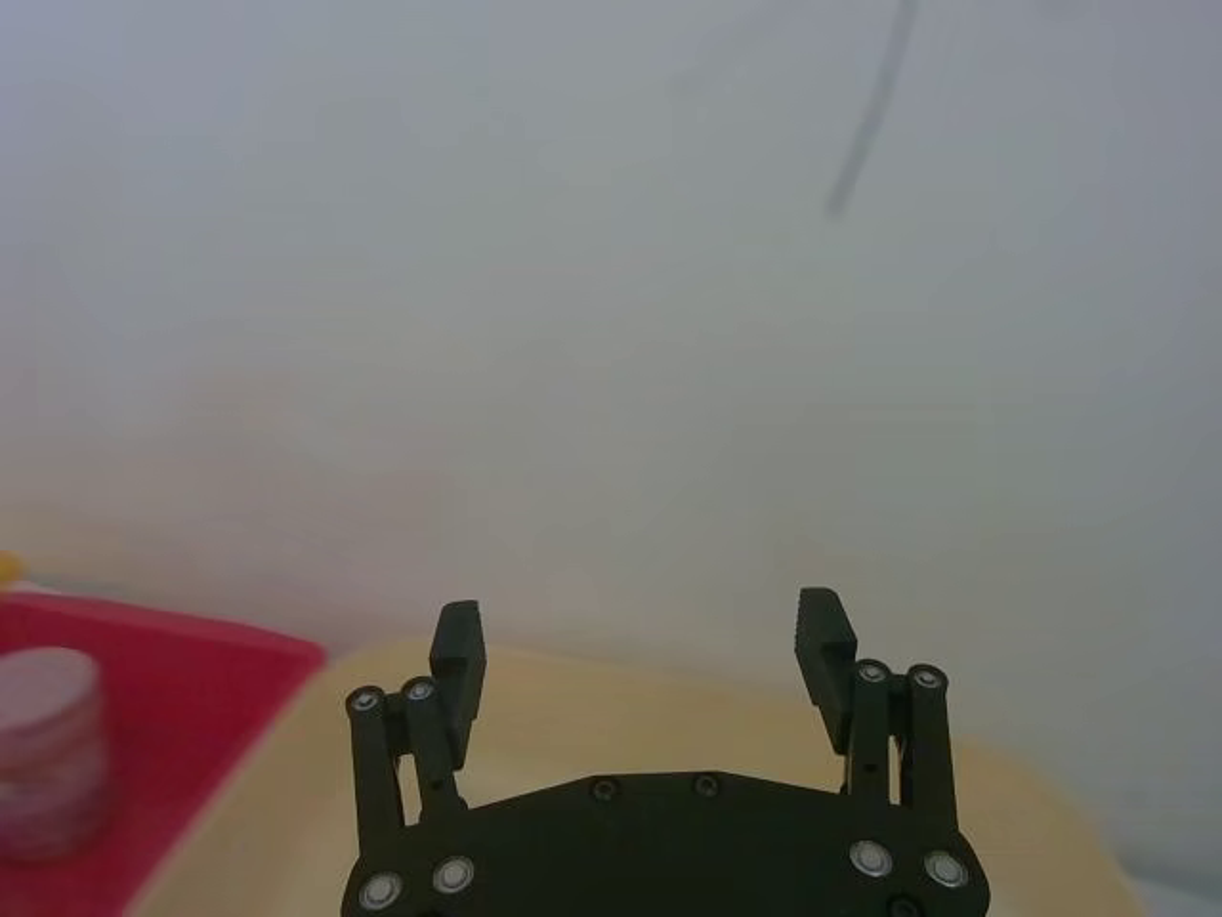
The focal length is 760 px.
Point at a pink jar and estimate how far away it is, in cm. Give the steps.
Position in the image: (52, 734)
Edge pixels: (54, 648), (54, 856)
Size in the image = 856 - 648 = 208 px
True size ≈ 8.9 cm
Depth = focal length × true size / size in the image = 760 × 8.9 / 208 = 32.5 cm
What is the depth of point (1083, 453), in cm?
33.0
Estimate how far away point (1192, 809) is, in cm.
38.2
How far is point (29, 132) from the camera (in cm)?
36.6
